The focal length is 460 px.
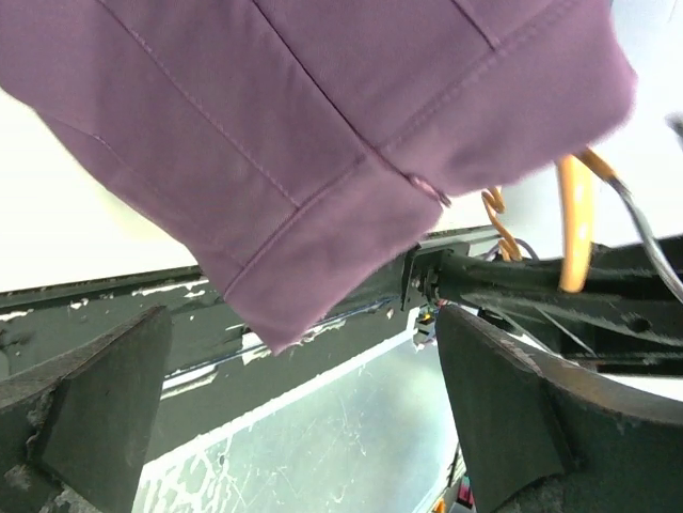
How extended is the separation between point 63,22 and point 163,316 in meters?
0.107

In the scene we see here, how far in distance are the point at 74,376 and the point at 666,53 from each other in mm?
885

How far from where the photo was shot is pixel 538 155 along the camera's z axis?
140mm

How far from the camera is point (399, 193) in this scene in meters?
0.151

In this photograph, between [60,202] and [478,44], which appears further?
[60,202]

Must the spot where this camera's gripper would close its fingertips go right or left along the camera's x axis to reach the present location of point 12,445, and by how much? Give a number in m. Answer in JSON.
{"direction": "left", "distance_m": 0.037}

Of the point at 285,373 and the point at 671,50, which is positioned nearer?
the point at 285,373

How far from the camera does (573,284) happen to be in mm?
232

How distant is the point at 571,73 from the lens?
12.5cm

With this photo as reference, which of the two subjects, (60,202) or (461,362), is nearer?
(461,362)

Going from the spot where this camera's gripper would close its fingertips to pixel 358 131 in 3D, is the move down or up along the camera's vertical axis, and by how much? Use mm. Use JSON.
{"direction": "up", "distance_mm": 57}

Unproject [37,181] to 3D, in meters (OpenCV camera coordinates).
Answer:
(-0.132, -0.033, 0.190)

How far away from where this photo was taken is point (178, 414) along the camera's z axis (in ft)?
0.945

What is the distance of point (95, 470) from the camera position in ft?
0.299

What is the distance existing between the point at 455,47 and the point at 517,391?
8.8 cm

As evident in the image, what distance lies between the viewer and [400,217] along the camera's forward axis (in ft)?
0.517

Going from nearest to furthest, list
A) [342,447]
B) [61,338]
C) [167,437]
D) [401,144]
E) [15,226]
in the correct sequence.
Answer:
[401,144] < [15,226] < [61,338] < [167,437] < [342,447]

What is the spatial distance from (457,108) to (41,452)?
4.94 inches

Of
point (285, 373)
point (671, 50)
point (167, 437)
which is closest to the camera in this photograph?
point (167, 437)

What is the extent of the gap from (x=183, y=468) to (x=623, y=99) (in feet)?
1.033

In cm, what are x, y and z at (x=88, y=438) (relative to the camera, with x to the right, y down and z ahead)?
(-5.1, 3.7, 8.8)

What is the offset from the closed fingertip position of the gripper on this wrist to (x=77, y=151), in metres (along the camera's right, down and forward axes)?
(-0.099, -0.064, 0.038)

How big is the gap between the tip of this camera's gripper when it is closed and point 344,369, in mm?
333

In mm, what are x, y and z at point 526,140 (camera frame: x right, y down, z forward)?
(53, -34, 137)

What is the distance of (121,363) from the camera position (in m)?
0.104

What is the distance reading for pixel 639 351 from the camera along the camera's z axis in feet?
0.796

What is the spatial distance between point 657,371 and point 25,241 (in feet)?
1.015
